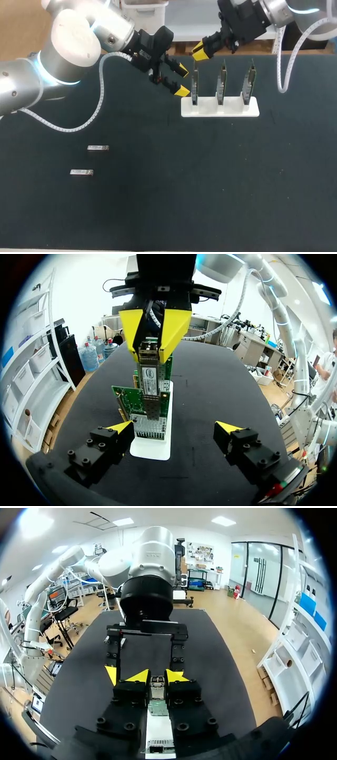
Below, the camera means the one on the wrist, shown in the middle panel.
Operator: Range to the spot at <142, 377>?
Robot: around 3.4 in
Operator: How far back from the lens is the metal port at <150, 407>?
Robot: around 4.4 in
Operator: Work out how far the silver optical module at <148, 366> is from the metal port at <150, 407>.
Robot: around 1.9 in
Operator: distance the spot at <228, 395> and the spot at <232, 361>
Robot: around 11.1 in
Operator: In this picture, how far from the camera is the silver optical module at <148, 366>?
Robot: around 3.2 in
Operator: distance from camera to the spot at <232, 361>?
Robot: around 20.8 in
